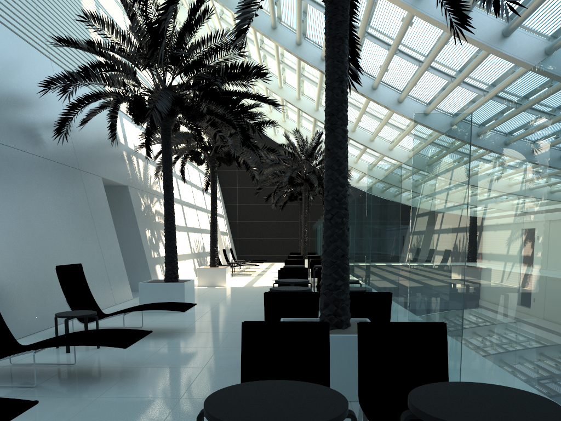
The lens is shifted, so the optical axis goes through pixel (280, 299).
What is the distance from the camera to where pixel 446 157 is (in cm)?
426

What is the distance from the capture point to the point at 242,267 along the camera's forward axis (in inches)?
1136

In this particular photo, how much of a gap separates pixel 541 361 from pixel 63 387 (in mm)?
4437

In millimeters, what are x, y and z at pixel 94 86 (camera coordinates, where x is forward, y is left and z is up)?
(13444, 5235, 5979)

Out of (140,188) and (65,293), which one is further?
(140,188)

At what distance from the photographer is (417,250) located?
4.37m

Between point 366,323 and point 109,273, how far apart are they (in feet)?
30.3

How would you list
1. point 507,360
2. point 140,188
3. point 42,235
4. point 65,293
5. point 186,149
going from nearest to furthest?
1. point 507,360
2. point 65,293
3. point 42,235
4. point 186,149
5. point 140,188

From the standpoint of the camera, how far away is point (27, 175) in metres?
8.86

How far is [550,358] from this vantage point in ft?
9.49

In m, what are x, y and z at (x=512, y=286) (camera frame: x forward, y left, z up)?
(3.41, -1.66, 0.09)

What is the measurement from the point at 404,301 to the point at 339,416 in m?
5.06

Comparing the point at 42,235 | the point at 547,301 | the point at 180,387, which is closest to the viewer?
the point at 547,301

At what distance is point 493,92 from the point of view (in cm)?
1241

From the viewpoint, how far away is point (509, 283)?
346 cm

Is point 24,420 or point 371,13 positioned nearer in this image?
point 24,420

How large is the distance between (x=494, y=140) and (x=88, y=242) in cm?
932

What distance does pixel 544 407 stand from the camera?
217 cm

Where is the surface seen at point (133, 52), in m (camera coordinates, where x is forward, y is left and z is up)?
(8.29, 2.54, 4.27)

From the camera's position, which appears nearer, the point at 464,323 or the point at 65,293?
the point at 464,323

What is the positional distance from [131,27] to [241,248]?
24.7 meters

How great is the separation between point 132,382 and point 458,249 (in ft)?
11.9

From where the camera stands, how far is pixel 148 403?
4.52m
